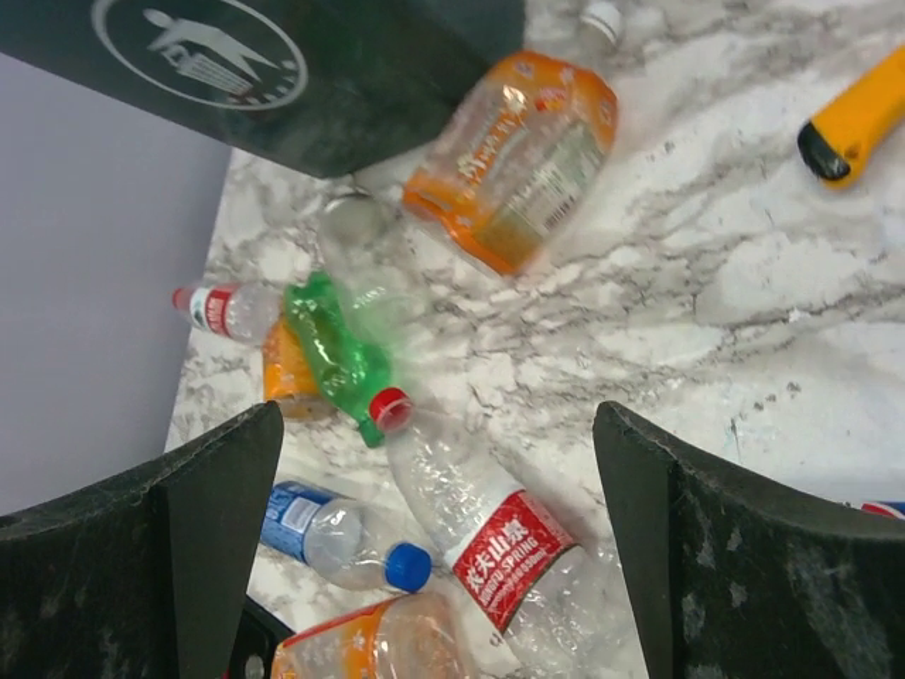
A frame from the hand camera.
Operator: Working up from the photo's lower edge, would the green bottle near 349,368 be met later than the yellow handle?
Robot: No.
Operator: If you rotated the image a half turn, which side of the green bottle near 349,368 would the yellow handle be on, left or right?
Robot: Left.
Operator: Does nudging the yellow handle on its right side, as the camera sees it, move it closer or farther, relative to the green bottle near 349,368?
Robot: Closer.
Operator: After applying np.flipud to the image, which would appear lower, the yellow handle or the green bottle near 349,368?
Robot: The yellow handle.
